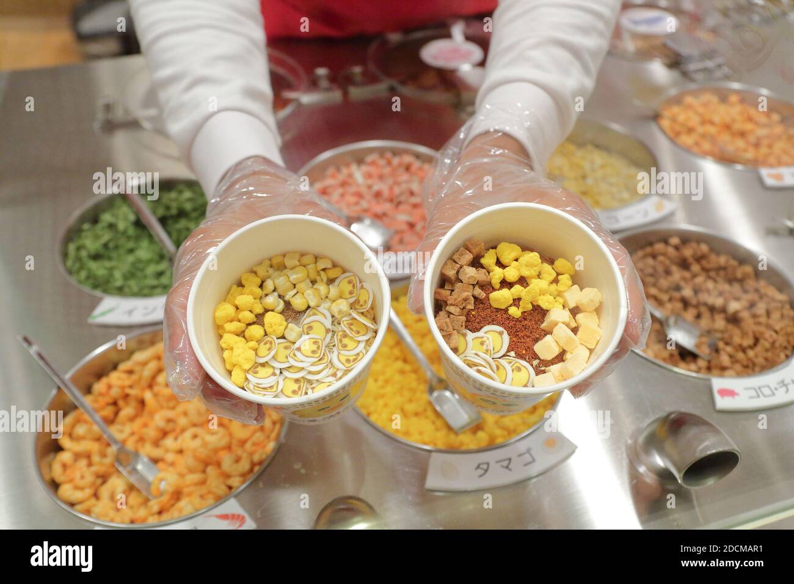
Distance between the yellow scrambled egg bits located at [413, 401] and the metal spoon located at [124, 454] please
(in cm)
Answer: 18.3 centimetres.
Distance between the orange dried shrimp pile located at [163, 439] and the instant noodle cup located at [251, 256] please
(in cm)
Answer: 17.4 centimetres.
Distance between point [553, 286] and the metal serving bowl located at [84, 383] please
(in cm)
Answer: 32.5 centimetres.
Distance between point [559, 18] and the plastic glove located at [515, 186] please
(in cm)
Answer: 11.7 centimetres.
